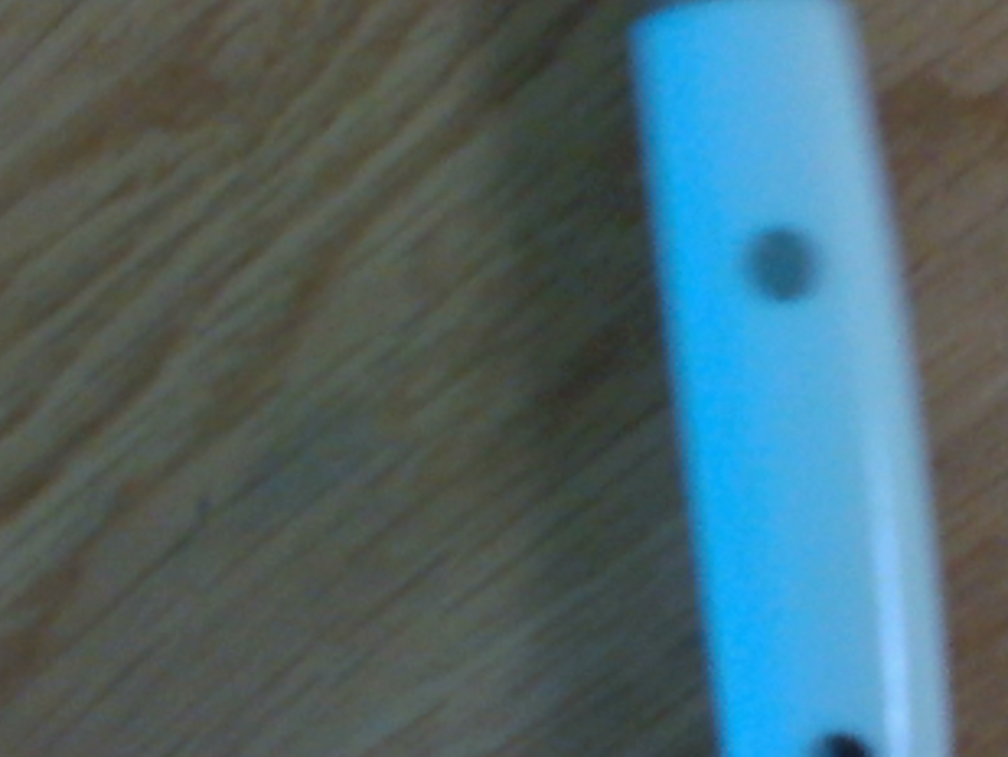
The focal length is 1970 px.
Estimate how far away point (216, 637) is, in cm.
15.4
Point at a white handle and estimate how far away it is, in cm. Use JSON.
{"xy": [800, 605], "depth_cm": 13.4}
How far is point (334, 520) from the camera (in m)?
0.154
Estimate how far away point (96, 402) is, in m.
0.156
